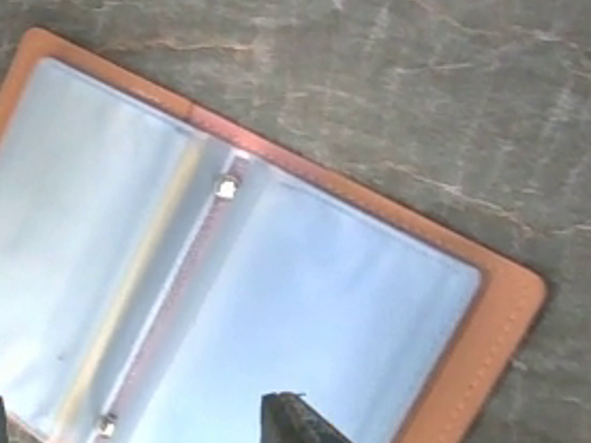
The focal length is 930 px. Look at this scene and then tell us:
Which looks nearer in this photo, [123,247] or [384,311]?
[384,311]

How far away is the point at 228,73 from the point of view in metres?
0.250

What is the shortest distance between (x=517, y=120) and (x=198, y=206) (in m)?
0.079

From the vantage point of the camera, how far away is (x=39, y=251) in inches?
10.01

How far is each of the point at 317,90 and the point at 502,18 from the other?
1.80 inches

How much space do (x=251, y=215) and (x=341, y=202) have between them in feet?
0.076

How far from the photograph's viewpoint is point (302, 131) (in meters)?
0.243

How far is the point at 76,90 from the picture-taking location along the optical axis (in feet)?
0.847

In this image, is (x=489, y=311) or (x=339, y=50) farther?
(x=339, y=50)

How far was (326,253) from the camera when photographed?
0.231m

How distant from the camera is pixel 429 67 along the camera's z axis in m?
0.235

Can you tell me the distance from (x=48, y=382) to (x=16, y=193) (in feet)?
0.181

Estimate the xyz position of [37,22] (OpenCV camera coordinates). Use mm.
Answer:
(-76, -58, 269)

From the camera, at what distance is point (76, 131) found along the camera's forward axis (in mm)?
256

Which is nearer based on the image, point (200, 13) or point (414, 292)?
point (414, 292)

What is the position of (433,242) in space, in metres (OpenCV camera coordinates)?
(0.032, 0.006, 0.228)

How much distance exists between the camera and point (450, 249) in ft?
0.745

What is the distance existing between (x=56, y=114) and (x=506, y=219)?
0.124m

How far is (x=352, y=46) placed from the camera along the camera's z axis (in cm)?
24.1

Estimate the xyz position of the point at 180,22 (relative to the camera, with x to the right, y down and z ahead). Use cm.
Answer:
(-3.2, -5.4, 25.5)
